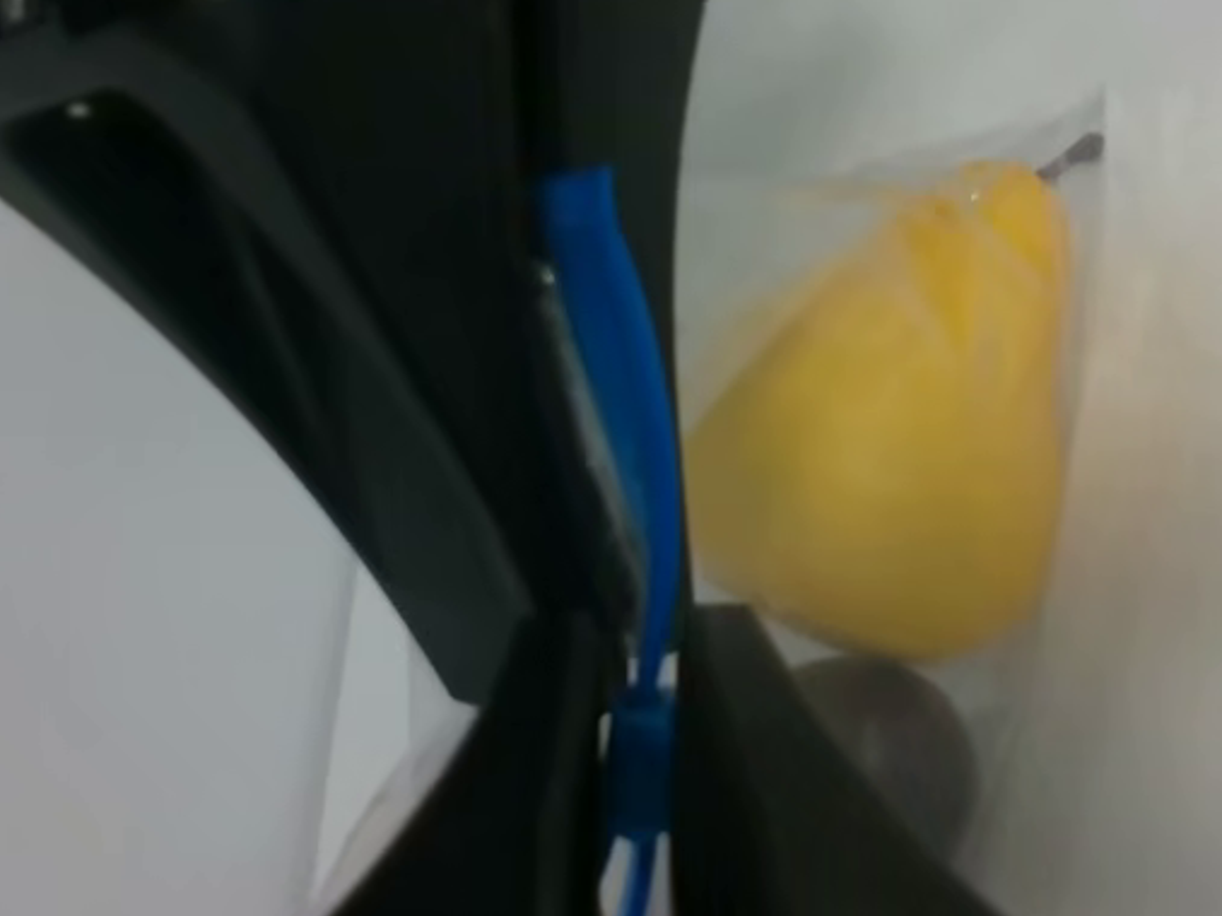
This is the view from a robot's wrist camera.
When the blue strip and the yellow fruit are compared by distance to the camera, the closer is the blue strip.
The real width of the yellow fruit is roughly 2.3 inches.
